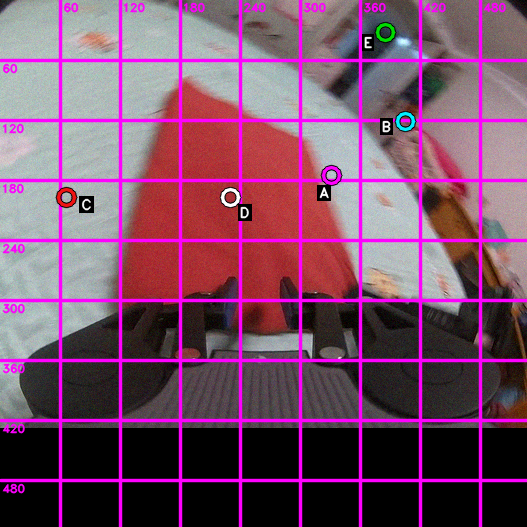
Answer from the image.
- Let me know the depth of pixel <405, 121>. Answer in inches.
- Approximately 91.6 inches
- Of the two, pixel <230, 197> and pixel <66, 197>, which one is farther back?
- Pixel <230, 197>
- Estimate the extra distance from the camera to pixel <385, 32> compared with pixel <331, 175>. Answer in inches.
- Approximately 70.8 inches
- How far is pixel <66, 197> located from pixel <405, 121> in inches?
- Approximately 122.1 inches
